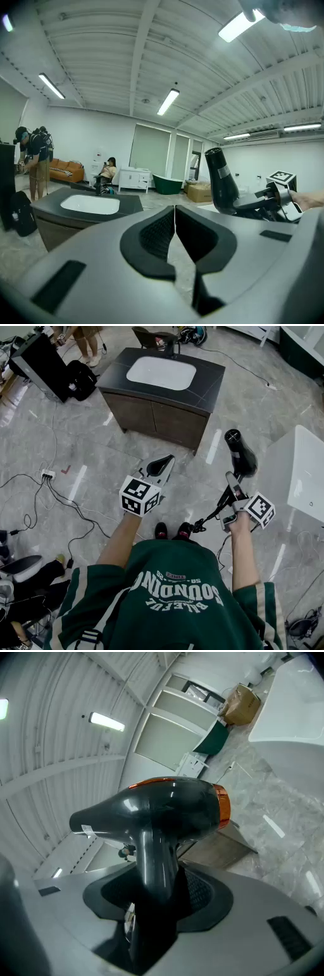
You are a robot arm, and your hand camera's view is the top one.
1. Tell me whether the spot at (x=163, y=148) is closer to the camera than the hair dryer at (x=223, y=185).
No
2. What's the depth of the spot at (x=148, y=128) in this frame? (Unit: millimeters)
3826mm or so.
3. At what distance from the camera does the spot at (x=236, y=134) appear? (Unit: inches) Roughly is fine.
Approximately 116in.
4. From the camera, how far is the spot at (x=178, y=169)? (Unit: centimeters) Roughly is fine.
Roughly 424cm from the viewpoint.
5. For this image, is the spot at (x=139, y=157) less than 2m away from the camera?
No
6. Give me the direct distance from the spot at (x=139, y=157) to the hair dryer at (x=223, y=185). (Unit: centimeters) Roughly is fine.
368cm
